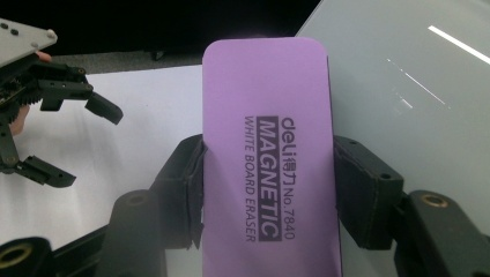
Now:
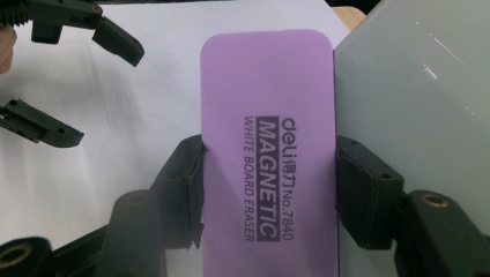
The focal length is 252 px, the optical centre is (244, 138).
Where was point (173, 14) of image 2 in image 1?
[151, 79]
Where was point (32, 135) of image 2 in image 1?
[40, 179]
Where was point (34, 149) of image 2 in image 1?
[35, 192]
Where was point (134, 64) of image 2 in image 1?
[116, 123]
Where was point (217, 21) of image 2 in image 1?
[187, 83]
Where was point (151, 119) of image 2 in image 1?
[129, 164]
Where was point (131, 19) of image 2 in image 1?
[115, 85]
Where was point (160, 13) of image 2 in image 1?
[140, 78]
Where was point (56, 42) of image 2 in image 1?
[57, 109]
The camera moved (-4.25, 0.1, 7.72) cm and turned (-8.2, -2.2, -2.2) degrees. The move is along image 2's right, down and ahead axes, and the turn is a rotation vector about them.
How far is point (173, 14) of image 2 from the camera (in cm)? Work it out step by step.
Match in image 1: (151, 79)
Lens distortion: small
Without the rotation = (151, 79) rotated by (8.2, 2.2, 2.2) degrees = (161, 37)
Disparity in y = 37 - 14 = 23 px
Pixels from centre = 37 - 138 = -101 px
Depth = (focal length * move down - pixels from centre * move ahead) / disparity = (252 * 0.1 - (-101) * 7.72) / 23 = (25.2 - (-779.72)) / 23 = 804.92 / 23 = 35.0 cm
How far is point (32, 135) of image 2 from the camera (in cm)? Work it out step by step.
Match in image 1: (40, 179)
Lens distortion: small
Without the rotation = (40, 179) rotated by (8.2, 2.2, 2.2) degrees = (57, 135)
Disparity in x = 57 - 32 = 25 px
Pixels from centre = 57 - 244 = -187 px
Depth = (focal length * move right - pixels from centre * move ahead) / disparity = (252 * (-4.25) - (-187) * 7.72) / 25 = (-1071 - (-1443.64)) / 25 = 372.64 / 25 = 14.9 cm
